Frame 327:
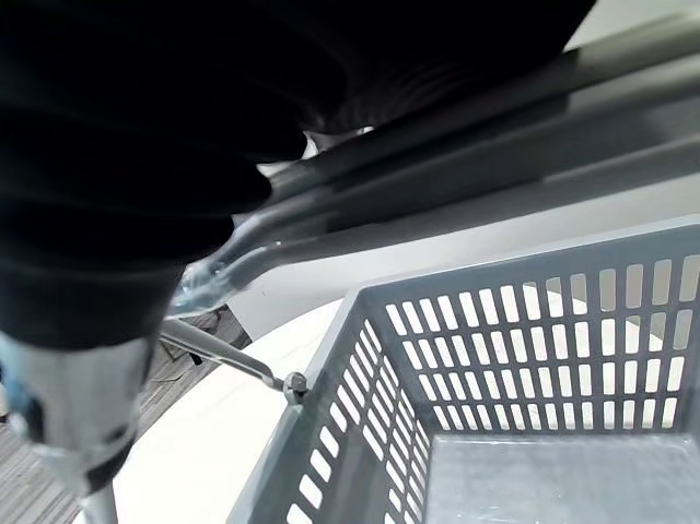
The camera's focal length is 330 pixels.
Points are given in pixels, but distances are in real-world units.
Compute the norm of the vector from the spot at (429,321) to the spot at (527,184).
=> roughly 0.218 m
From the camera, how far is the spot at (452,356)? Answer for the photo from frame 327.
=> Close to 0.267 m.
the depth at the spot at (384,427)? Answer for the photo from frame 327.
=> The depth is 0.243 m.
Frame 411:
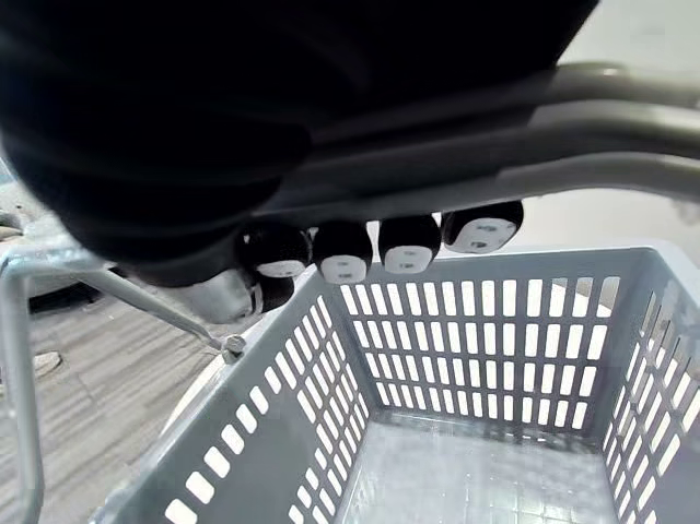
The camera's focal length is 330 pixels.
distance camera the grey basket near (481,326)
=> It's about 0.263 m away.
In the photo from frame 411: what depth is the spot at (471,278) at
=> Looks like 0.243 m.
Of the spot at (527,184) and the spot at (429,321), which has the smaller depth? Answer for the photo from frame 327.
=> The spot at (527,184).
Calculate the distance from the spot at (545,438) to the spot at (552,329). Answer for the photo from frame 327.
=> That's roughly 0.108 m.
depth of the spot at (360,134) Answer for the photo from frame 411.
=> Roughly 0.059 m.
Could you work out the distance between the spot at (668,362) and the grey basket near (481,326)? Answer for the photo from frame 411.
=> approx 0.108 m
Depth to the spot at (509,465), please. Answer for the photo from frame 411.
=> It's roughly 0.307 m from the lens.
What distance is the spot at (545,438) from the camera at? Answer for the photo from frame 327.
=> Looks like 0.273 m.
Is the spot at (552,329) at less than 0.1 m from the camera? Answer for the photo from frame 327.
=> no
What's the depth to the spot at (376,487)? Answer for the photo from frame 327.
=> Maybe 0.216 m.
